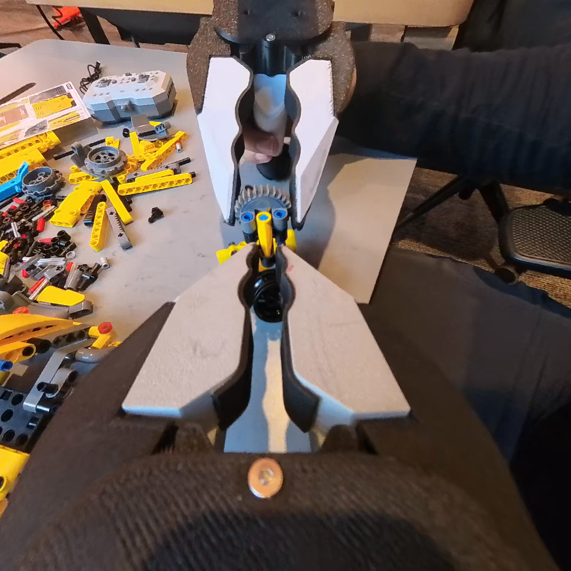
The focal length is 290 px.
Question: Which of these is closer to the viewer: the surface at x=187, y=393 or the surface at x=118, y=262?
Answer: The surface at x=187, y=393.

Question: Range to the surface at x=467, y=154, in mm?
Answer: 270 mm.

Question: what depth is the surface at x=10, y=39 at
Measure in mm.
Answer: 2300 mm.

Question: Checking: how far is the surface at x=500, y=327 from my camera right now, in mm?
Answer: 282 mm.

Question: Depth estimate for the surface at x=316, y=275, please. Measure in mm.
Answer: 110 mm.

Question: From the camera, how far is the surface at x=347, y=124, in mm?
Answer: 272 mm.

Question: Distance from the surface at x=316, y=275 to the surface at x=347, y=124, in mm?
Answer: 224 mm.

